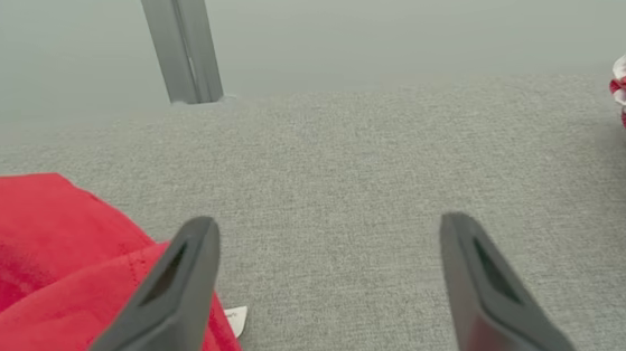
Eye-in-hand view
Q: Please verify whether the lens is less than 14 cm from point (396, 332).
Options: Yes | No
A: No
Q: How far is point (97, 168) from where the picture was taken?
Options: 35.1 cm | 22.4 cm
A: 35.1 cm
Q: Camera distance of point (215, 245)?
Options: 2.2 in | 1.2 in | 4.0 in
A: 4.0 in
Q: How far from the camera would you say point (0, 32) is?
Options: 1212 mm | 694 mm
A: 694 mm
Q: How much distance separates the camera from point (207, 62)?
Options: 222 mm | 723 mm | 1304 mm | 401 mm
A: 723 mm
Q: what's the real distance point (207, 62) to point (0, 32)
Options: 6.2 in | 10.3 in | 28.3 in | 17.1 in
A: 10.3 in
